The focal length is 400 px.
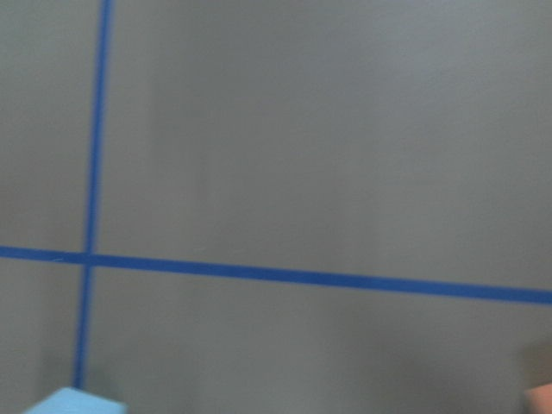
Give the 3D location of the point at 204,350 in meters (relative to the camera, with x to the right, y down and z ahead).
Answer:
(-0.057, 0.115, 0.316)

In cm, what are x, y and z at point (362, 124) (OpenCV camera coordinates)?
(6.3, -5.9, 29.2)

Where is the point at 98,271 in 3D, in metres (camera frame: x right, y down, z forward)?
(-0.148, 0.055, 0.331)

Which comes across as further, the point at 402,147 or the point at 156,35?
the point at 156,35

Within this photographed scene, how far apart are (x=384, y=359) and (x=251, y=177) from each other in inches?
6.60

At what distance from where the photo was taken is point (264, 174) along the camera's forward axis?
0.305 meters

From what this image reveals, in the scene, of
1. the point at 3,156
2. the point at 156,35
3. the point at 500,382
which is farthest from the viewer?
the point at 3,156

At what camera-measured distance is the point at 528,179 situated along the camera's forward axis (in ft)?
0.895

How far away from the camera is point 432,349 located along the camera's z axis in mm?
286

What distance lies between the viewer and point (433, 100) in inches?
11.13

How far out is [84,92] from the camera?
330 millimetres

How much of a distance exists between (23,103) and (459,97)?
0.351 m

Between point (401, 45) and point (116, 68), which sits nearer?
point (401, 45)

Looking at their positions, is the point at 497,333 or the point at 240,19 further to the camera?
the point at 240,19

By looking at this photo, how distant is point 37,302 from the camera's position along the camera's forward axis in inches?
13.47

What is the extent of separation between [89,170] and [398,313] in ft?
0.888

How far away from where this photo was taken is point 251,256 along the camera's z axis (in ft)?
1.012

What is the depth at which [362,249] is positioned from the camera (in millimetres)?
293

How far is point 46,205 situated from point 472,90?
1.142ft

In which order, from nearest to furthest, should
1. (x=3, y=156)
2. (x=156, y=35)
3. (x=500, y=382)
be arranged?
(x=500, y=382) < (x=156, y=35) < (x=3, y=156)

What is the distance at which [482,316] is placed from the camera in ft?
0.918

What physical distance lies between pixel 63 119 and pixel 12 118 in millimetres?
50

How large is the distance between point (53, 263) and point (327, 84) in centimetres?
27.1
